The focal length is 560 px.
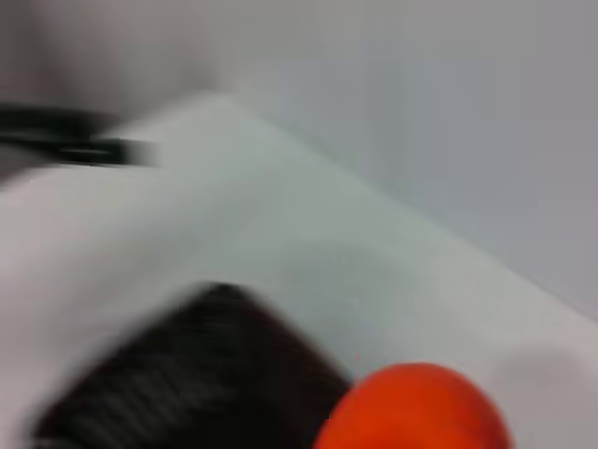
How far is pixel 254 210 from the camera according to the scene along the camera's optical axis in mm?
603

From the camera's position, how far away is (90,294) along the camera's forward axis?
1.791 ft

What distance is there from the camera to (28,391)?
47.5 centimetres

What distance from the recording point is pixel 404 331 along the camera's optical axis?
0.477 m

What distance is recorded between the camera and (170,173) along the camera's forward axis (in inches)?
26.06

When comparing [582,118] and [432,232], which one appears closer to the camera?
[582,118]

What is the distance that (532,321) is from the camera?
46.8 centimetres

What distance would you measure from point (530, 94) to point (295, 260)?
25.4 centimetres

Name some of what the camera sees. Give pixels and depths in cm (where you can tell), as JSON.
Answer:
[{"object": "basket", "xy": [197, 375], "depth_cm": 43.6}, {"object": "orange", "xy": [411, 407]}]

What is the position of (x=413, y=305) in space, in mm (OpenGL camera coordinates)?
(94, -69, -494)

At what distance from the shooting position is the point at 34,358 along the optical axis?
0.499m

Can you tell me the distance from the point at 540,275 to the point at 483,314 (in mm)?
59

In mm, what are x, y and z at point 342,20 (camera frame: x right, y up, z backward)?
(33, 182, -505)

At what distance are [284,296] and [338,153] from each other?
18.5 cm

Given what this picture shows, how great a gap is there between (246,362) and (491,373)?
0.191 m

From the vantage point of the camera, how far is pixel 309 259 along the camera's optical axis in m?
0.545

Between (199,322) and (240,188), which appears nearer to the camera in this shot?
(199,322)
